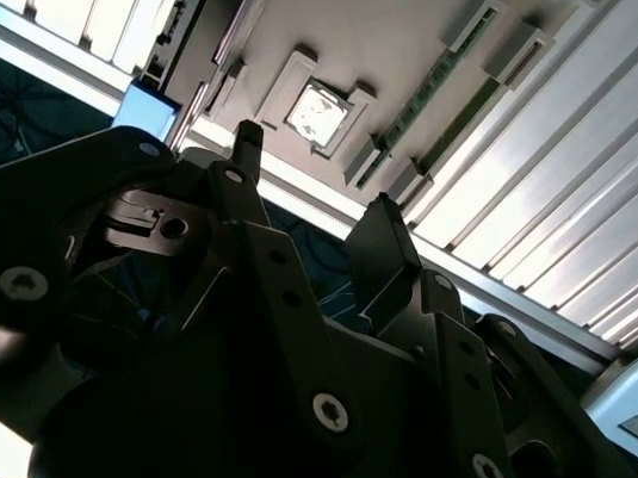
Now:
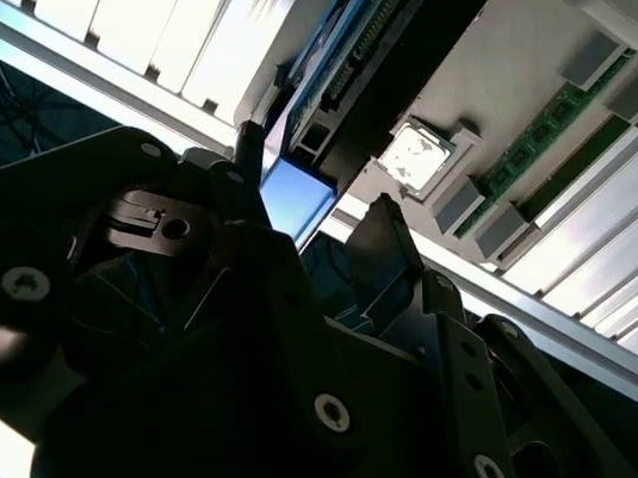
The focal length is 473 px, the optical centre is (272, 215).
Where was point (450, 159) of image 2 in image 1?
[348, 117]
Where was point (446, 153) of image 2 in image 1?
[344, 111]
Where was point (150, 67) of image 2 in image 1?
[83, 36]
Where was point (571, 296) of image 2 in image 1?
[477, 248]
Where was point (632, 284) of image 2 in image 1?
[532, 235]
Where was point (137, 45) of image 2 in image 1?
[72, 17]
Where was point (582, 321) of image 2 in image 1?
[491, 273]
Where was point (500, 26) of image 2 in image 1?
out of view
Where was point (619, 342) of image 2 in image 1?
[525, 293]
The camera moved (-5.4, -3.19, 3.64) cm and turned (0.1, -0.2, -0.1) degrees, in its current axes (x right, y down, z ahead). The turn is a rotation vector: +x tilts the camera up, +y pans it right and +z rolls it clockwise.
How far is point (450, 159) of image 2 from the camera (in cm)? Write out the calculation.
Match in image 1: (348, 117)
Lens distortion: small
Without the rotation = (348, 117) rotated by (-0.1, 0.2, 0.1) degrees = (350, 118)
Shift in x = 350 − 450 = -100 px
Pixels from centre = 350 − 272 = 78 px
Depth = (focal length × move right − pixels from centre × move ahead) / shift = (473 × (-5.4) − 78 × 3.64) / (-100) = (-2554.2 − 283.92) / (-100) = -2838.12 / (-100) = 28.4 cm
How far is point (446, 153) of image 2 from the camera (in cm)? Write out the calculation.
Match in image 1: (344, 111)
Lens distortion: small
Without the rotation = (344, 111) rotated by (-0.1, 0.2, 0.1) degrees = (346, 112)
Shift in x = 346 − 446 = -100 px
Pixels from centre = 346 − 272 = 74 px
Depth = (focal length × move right − pixels from centre × move ahead) / shift = (473 × (-5.4) − 74 × 3.64) / (-100) = (-2554.2 − 269.36) / (-100) = -2823.56 / (-100) = 28.2 cm
